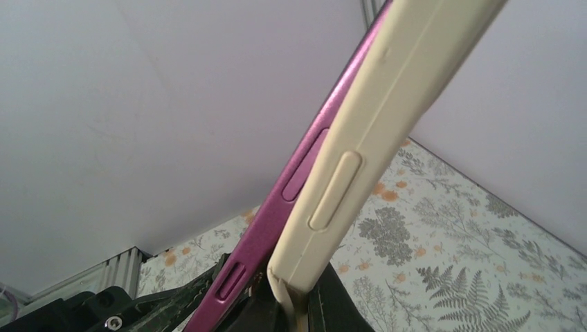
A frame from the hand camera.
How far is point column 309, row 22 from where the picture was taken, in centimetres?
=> 59.4 centimetres
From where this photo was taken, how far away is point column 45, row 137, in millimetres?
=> 556 millimetres
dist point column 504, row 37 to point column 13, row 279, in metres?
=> 1.068 metres
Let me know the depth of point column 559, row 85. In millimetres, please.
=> 342 millimetres
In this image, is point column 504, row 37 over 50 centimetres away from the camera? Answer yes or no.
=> No
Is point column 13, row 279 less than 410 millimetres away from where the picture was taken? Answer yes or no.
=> No
